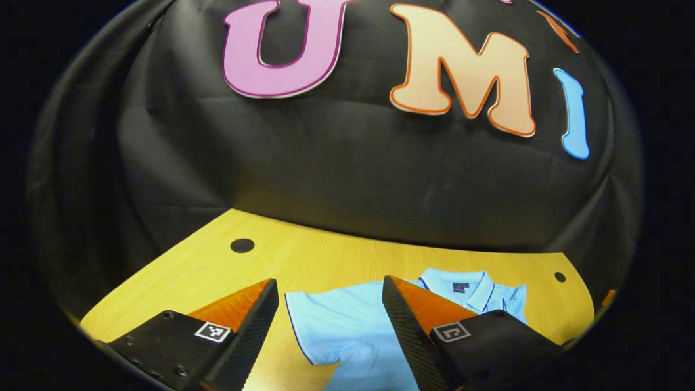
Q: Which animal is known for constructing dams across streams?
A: The beaver is known for constructing dams across streams.
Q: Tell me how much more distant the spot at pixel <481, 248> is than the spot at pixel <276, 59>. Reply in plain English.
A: About 0.150m further away.
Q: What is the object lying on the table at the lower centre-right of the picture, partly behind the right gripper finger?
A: It is a light blue short-sleeved shirt with a collar.
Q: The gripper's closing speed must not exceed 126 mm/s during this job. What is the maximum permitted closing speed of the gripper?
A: 126 mm/s
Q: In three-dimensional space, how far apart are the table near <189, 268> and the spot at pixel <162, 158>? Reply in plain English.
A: About 0.368m apart.
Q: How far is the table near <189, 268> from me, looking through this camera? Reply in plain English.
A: 0.287m or so.
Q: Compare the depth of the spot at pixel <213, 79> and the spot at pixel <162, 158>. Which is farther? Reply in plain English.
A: The farther one is the spot at pixel <162, 158>.
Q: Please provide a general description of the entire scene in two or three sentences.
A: A wide-angle view shows a light wooden table with a light blue collared shirt lying on it. Black fabric hangs behind the table and bears large, colourful letters. Two gripper fingers with black and orange parts extend into the view from the bottom.
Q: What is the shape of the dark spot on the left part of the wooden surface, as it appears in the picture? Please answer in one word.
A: Oval
